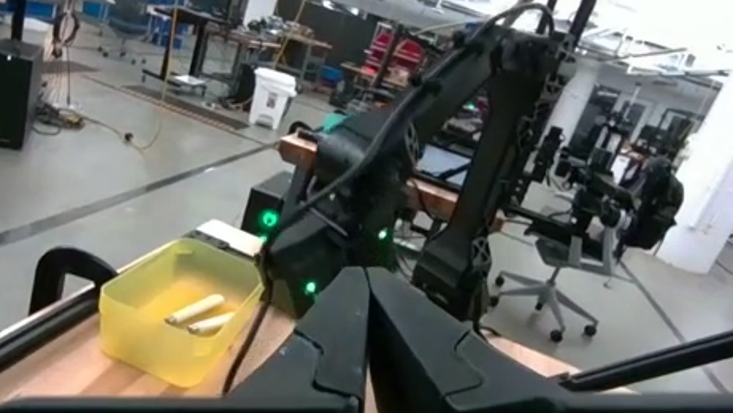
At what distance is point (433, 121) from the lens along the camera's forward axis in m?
0.468

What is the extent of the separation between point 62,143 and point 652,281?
4.818 metres

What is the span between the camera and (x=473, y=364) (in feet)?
0.217

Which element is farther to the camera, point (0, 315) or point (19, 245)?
point (19, 245)

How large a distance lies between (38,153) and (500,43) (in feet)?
11.247

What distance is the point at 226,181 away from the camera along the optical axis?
375.9 cm

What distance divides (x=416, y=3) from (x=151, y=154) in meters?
3.042

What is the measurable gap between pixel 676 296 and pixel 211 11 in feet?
16.809

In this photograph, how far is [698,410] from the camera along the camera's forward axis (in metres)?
0.037

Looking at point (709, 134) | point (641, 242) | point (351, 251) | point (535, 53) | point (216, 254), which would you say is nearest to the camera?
point (351, 251)

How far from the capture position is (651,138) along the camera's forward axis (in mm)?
5007

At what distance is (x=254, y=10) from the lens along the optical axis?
547.4 cm

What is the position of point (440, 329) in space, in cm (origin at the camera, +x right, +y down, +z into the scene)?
(1.1, 1.8, 7.6)

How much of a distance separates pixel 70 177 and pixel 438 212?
2.349 meters

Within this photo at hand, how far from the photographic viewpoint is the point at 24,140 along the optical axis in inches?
122.82

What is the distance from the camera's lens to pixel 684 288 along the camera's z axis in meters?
4.734

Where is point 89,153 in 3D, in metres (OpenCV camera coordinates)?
(-1.915, -0.368, 3.383)

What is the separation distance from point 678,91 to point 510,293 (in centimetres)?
306.8

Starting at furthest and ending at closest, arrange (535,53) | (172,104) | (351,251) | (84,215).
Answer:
(172,104)
(84,215)
(535,53)
(351,251)

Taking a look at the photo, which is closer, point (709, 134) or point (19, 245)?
point (19, 245)

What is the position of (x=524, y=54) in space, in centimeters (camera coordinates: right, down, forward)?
(15.6, -15.2, 52.7)

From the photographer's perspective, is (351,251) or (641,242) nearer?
(351,251)

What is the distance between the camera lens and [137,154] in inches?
144.99
